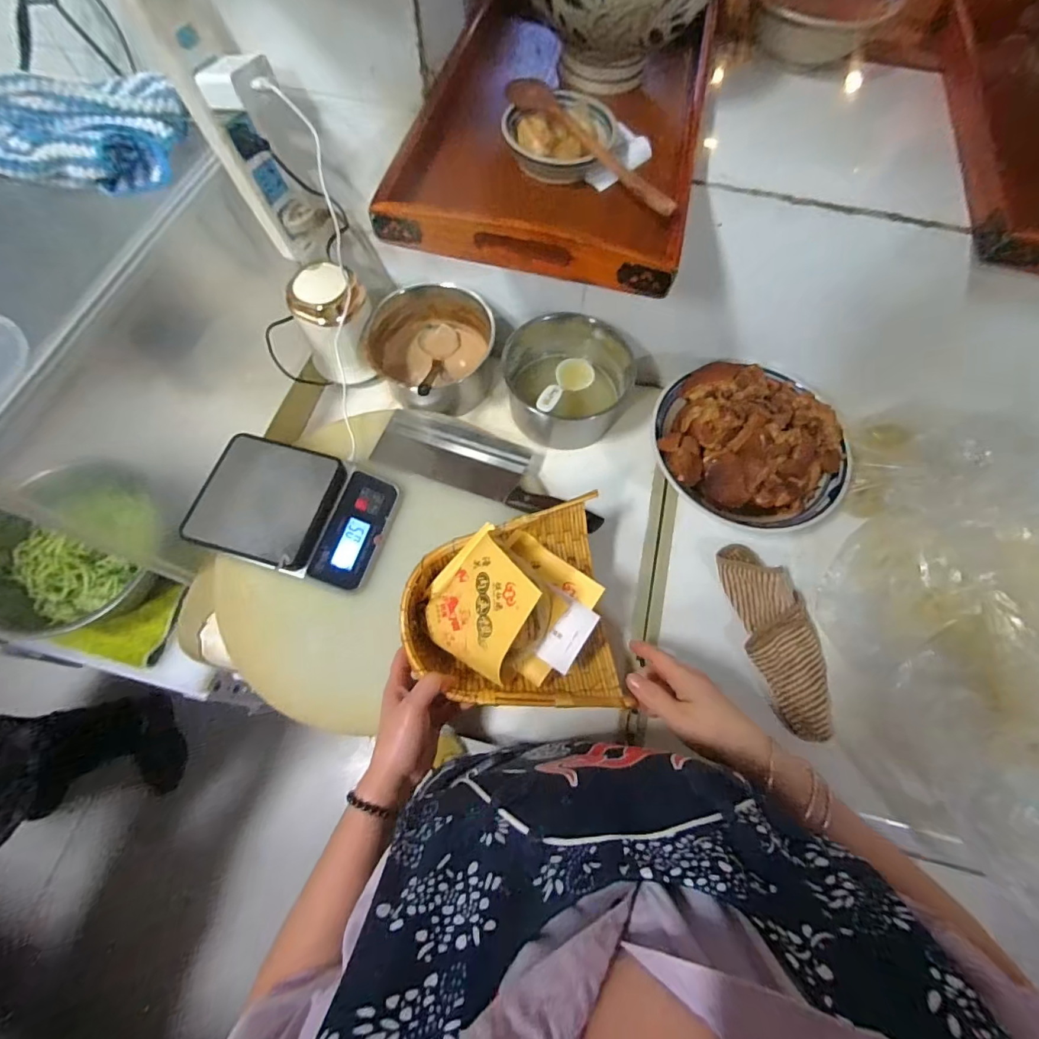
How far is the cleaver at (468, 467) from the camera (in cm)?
64.2
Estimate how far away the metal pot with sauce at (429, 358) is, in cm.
68.2
